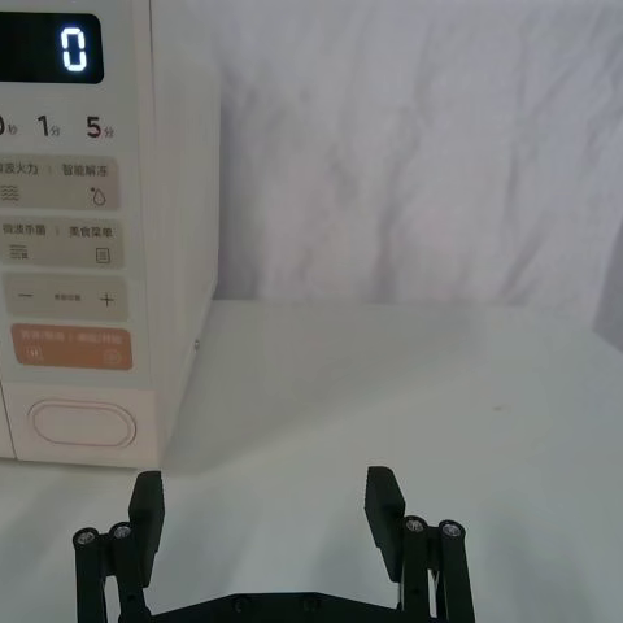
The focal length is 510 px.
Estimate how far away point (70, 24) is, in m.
0.189
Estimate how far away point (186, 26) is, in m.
0.268
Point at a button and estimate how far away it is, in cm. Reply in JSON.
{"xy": [101, 425], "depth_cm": 26.8}
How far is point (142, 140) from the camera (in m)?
0.207
